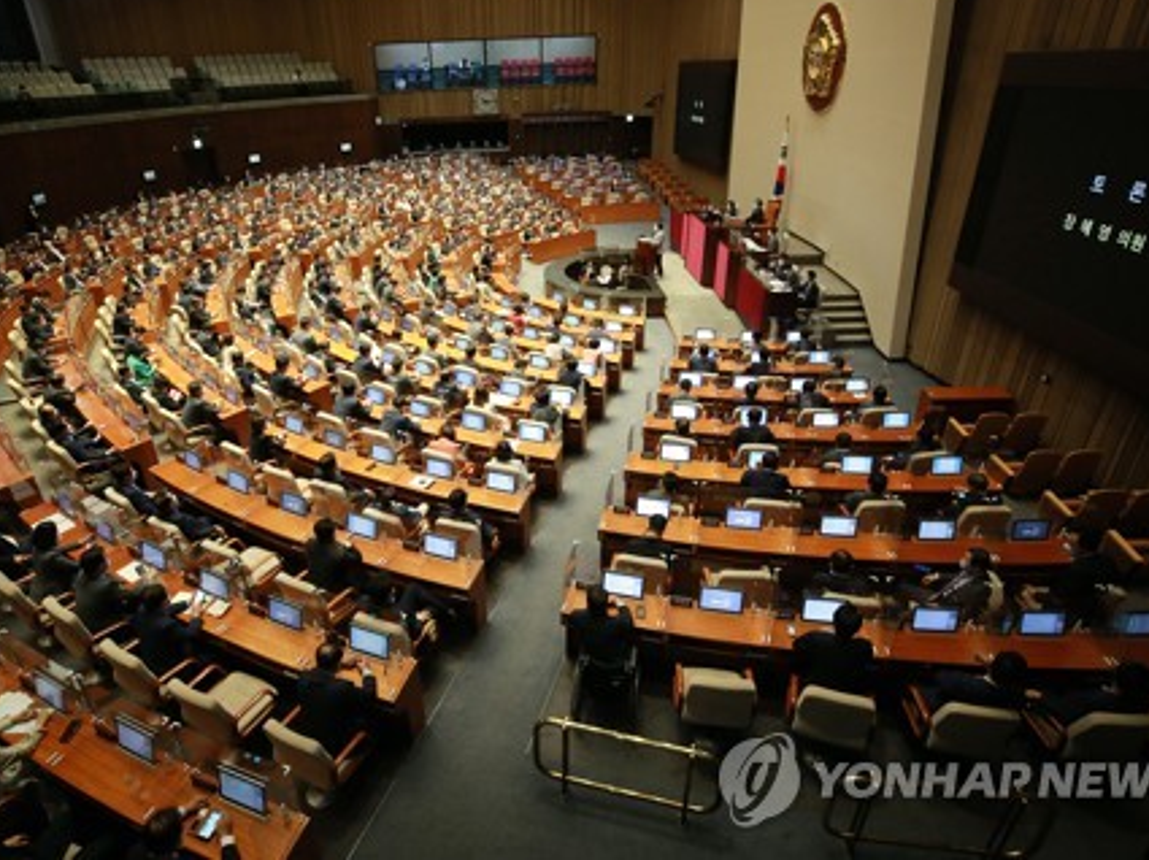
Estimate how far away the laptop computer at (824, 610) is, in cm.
643.0
